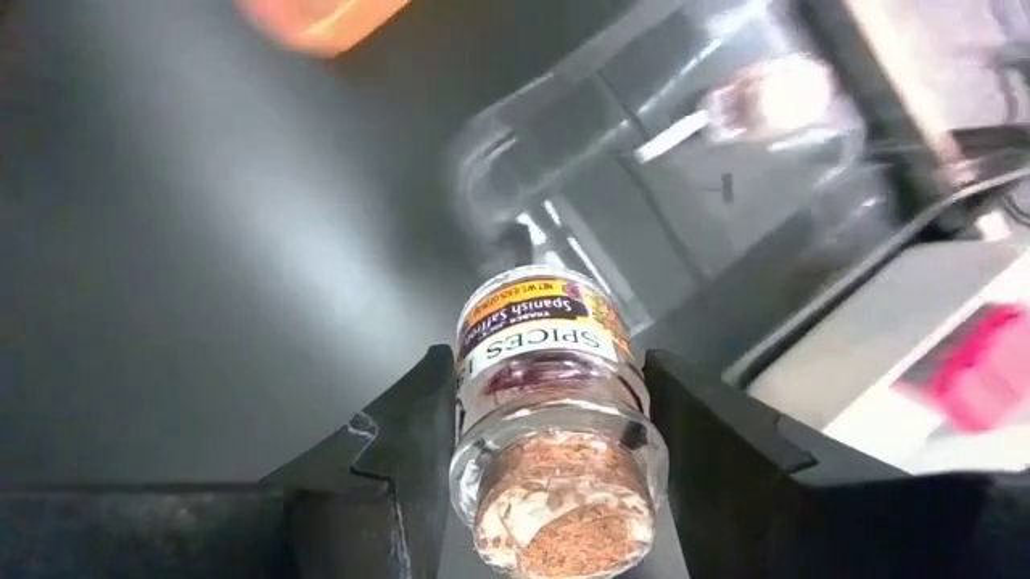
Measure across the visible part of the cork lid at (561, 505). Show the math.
Actual span ~ 2.7 cm
Edge pixels: (478, 505), (652, 505)
Span in the image = 652 - 478 = 174 px
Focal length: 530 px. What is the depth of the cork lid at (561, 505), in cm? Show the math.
Depth = focal length * actual span / span in the image = 530 * 2.7 / 174 = 8.2 cm
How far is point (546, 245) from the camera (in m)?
0.321
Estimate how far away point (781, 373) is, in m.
0.334
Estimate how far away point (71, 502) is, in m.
0.035
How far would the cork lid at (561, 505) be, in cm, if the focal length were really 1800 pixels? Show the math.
Depth = focal length * actual span / span in the image = 1800 * 2.7 / 174 = 27.9 cm
